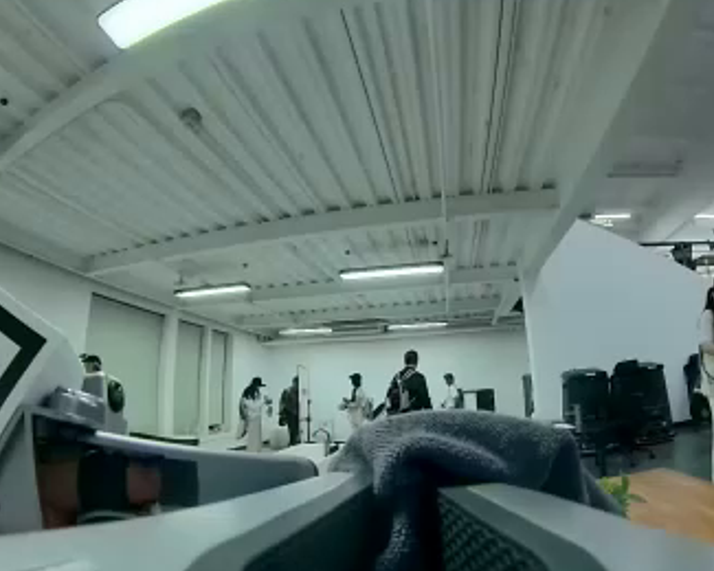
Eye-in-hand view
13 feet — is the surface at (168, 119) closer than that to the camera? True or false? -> true
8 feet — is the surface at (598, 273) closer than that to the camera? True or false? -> false
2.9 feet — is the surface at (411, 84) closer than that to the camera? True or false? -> false
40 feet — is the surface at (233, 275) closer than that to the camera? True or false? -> true
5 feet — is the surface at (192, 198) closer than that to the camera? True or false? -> false
